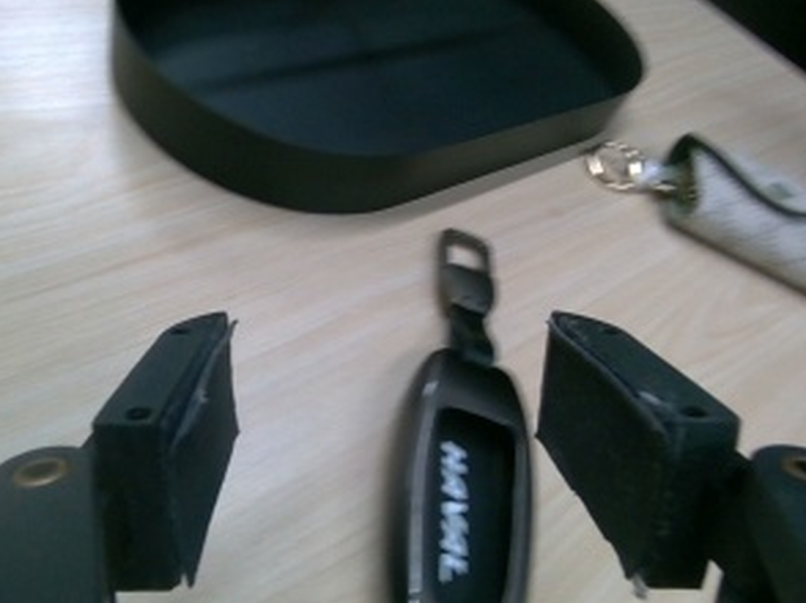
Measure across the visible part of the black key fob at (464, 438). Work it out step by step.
Physical span ≈ 3.4 cm
Edge pixels: (404, 438), (524, 438)
Span in the image = 524 - 404 = 120 px
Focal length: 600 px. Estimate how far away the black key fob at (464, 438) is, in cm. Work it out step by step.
Distance from the camera = focal length × physical span / span in the image = 600 × 3.4 / 120 = 17.0 cm
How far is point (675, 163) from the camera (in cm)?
31.3
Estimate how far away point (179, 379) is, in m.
0.078
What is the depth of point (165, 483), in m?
0.070
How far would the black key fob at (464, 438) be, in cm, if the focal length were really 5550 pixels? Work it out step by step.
Distance from the camera = focal length × physical span / span in the image = 5550 × 3.4 / 120 = 157.2 cm
